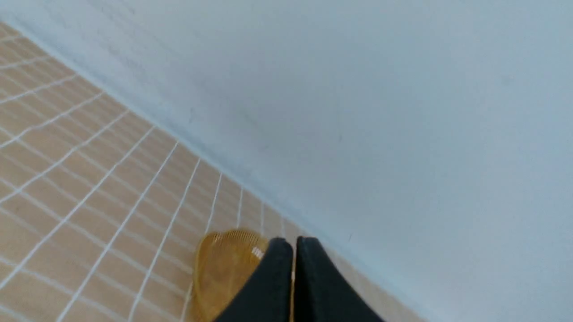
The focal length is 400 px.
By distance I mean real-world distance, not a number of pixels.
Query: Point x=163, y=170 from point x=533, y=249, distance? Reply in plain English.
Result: The vector from point x=163, y=170 to point x=533, y=249 has a length of 0.698 m.
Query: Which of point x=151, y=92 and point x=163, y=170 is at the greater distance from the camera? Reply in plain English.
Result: Of point x=151, y=92 and point x=163, y=170, the one farther from the camera is point x=151, y=92.
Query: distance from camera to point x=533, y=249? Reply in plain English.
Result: In camera coordinates, point x=533, y=249 has a depth of 0.782 m.
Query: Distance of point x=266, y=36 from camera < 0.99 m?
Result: yes
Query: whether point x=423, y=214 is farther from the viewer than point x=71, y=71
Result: yes
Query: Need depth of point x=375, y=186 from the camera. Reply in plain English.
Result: Point x=375, y=186 is at a depth of 0.743 m.
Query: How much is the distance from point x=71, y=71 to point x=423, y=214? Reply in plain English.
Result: Taking depth into account, point x=71, y=71 and point x=423, y=214 are 0.652 m apart.
